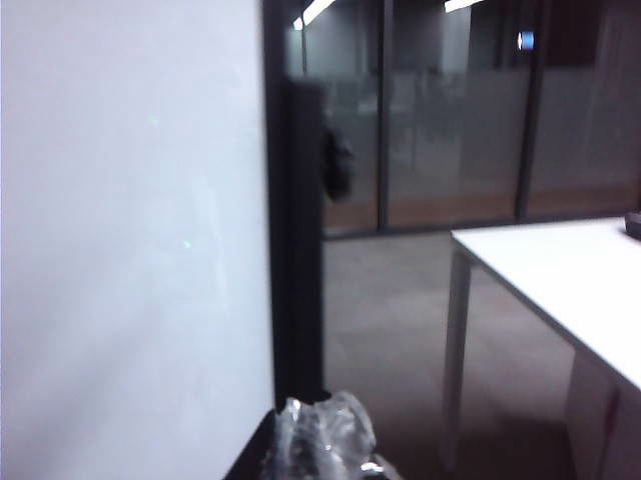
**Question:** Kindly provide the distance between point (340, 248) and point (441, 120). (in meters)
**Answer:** 1.143 m

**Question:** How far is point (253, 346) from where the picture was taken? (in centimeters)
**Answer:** 33.0 cm

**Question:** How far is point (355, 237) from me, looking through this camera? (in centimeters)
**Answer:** 338.2 cm

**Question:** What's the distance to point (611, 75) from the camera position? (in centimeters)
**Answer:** 317.9 cm

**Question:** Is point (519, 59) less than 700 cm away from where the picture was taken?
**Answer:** Yes

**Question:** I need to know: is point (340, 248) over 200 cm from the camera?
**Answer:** Yes

